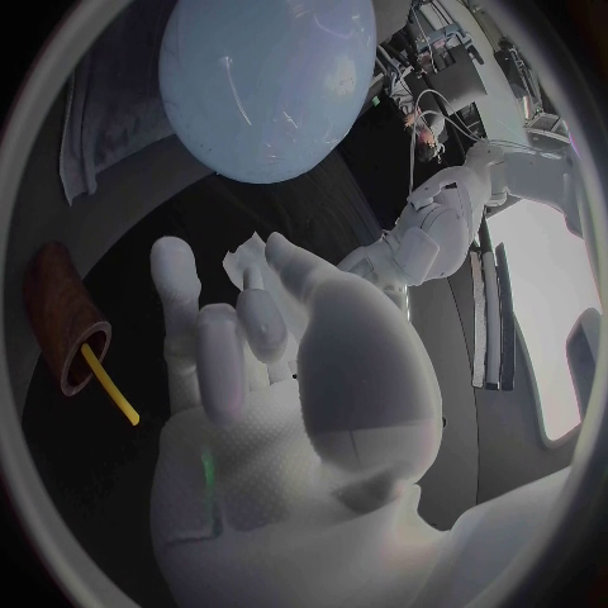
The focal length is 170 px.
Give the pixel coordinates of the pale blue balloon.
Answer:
[266,76]

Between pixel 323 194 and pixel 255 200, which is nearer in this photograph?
pixel 255 200

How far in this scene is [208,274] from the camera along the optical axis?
1.842 feet

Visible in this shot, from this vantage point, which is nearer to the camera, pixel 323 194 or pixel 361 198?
pixel 323 194

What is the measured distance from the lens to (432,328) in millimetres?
1395

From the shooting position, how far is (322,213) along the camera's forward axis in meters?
1.219

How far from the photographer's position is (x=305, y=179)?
1183mm

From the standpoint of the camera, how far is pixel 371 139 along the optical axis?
1.847m

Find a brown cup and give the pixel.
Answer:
(63, 318)

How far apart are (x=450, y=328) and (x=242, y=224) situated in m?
1.822

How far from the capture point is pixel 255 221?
764 millimetres

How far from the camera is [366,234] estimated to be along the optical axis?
72.48 inches

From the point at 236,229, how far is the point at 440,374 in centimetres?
172.2

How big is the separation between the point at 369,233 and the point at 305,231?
1.289 metres

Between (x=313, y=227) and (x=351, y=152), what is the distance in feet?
5.887

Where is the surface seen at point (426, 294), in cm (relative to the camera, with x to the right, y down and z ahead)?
(146.2, -8.7, 164.4)

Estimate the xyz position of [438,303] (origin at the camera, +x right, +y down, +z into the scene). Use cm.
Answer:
(148.4, -0.5, 145.5)

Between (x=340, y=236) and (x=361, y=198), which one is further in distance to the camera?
(x=361, y=198)

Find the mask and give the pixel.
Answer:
(238, 262)

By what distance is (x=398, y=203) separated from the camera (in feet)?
7.564
